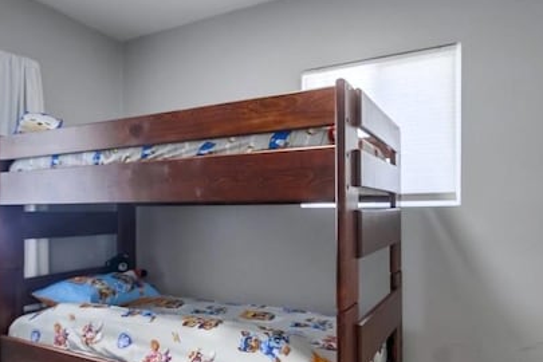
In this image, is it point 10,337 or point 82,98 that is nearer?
point 10,337

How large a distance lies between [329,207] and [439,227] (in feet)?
1.98

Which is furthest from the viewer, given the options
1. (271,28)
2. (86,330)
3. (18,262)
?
(271,28)

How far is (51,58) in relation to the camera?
8.97 ft

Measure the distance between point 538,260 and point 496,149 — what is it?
1.90ft

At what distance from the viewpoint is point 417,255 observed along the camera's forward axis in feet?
7.75

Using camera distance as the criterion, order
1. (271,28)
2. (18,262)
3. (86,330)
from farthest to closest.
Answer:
(271,28) > (18,262) > (86,330)

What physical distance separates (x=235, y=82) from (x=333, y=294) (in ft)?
5.07

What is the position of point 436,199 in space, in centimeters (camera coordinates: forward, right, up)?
(241, 90, -11)

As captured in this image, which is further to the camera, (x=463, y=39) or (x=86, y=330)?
(x=463, y=39)

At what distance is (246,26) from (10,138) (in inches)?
65.3

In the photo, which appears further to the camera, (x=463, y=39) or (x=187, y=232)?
(x=187, y=232)

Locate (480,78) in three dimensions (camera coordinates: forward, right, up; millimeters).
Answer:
(2303, 1052, 513)

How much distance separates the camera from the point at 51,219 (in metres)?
2.44

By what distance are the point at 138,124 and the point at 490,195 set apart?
178 centimetres

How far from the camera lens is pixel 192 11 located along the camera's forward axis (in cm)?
290

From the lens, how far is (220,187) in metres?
1.56

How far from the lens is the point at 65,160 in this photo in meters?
2.01

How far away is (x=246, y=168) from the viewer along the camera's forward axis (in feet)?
5.00

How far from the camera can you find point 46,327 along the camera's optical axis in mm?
2006

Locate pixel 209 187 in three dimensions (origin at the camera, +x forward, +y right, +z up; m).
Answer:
(1.59, -0.24, -0.03)

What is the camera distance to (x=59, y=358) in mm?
1895

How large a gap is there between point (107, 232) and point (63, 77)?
1.14 m
